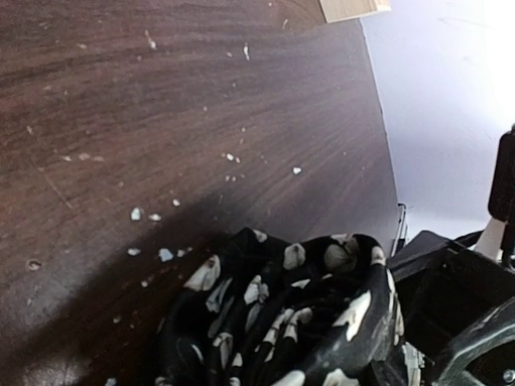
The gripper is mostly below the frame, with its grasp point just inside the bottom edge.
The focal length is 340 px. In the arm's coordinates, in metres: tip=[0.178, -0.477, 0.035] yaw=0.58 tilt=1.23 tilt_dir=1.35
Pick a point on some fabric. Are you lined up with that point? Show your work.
Fabric: pixel (272, 334)
Where the gripper would land, going straight down: (212, 368)
Offset right in the picture ≈ -0.009 m (measured parallel to the ground, though from here the point appears right of the landing spot)
Offset up in the picture ≈ 0.014 m
Picture right, in the arm's axes = (cos(yaw), sin(yaw)) = (cos(0.58), sin(0.58)) = (0.836, 0.548)
Picture up, in the arm's axes = (-sin(yaw), cos(yaw)) = (-0.548, 0.836)
Move = offset right · picture right + offset up · picture up = -0.009 · (0.836, 0.548) + 0.014 · (-0.548, 0.836) = (-0.015, 0.007) m
Target = tip + move = (0.178, -0.477) + (-0.015, 0.007) = (0.163, -0.470) m
Distance to move = √((-0.015)² + 0.007²) = 0.017 m
Lined up (within 0.02 m)? 0.017 < 0.02, so yes
